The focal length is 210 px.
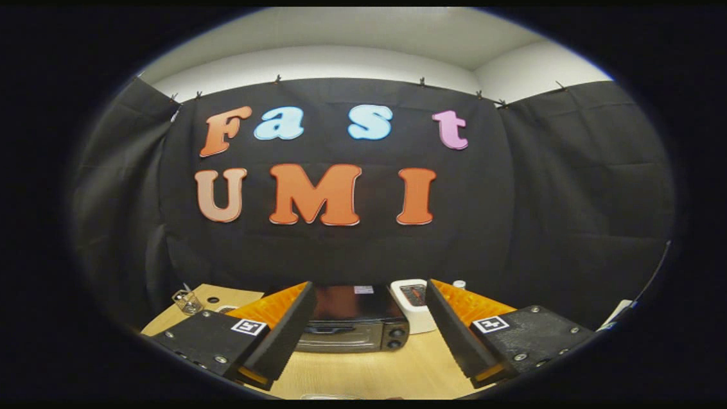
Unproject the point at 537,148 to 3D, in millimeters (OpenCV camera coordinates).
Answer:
(1142, -443, 991)

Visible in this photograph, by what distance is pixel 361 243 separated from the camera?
998mm

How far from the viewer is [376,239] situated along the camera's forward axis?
1006mm

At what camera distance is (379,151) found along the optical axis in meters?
1.033

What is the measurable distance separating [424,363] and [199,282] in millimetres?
1269

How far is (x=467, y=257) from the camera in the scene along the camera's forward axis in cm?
106.0

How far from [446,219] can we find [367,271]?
1.700 ft

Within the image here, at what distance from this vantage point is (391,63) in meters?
1.795

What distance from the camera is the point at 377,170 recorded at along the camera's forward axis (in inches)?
40.33

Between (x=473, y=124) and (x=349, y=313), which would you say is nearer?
(x=349, y=313)

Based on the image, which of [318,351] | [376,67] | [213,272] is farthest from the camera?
[376,67]

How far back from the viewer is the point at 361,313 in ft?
1.755

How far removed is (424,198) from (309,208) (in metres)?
0.571

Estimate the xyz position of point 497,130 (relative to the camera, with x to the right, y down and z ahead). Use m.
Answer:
(0.906, -0.592, 1.144)

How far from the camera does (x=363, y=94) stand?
1056 millimetres

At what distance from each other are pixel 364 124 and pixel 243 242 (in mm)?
940

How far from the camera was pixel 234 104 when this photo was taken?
0.962 metres

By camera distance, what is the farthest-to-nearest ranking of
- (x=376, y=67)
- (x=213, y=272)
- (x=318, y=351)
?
1. (x=376, y=67)
2. (x=213, y=272)
3. (x=318, y=351)

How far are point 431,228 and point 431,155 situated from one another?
446mm

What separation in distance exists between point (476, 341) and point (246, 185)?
1.112 meters

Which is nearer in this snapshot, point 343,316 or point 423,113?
point 343,316

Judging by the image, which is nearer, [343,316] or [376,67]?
[343,316]

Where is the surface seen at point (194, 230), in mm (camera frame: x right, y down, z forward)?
(-976, 160, 910)
